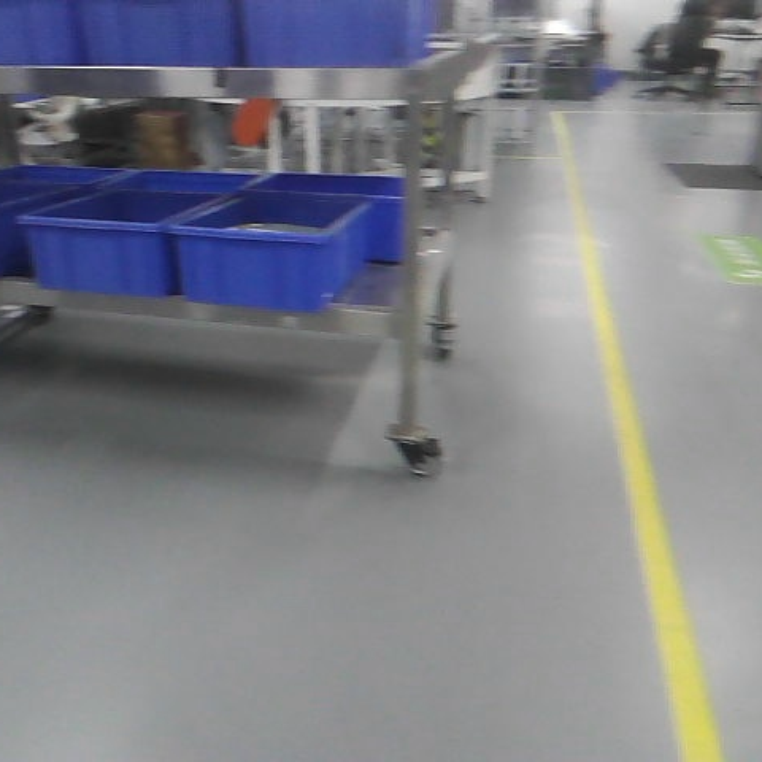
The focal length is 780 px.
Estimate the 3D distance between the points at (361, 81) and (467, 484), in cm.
90.1
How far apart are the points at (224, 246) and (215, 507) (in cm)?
56.7
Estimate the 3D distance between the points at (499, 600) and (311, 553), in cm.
37.1
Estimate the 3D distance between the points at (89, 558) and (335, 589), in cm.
49.4
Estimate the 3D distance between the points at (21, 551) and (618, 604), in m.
1.16
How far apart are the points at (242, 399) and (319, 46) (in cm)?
96.2
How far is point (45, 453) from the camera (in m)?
1.95
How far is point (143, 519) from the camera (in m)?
1.68
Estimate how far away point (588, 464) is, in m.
1.86
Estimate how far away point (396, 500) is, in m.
1.71
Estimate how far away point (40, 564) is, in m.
1.54
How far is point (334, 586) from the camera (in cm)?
145.7
